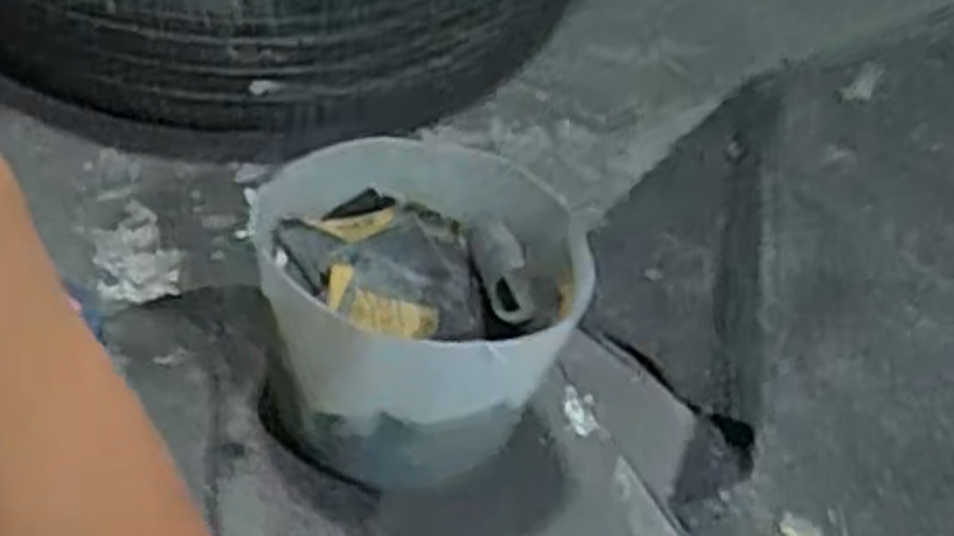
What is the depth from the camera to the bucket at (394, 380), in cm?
69.2
